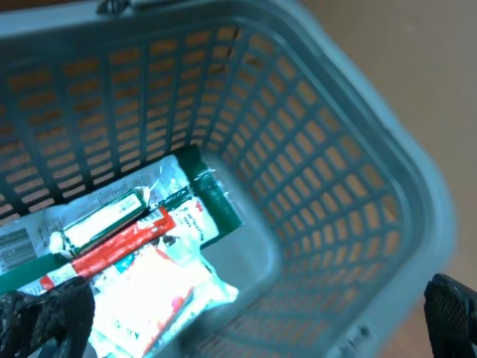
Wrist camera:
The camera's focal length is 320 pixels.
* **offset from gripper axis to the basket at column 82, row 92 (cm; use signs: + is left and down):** [+15, -2]
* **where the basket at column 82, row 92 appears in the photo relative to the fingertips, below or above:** above
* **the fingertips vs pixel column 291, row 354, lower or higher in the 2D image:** higher
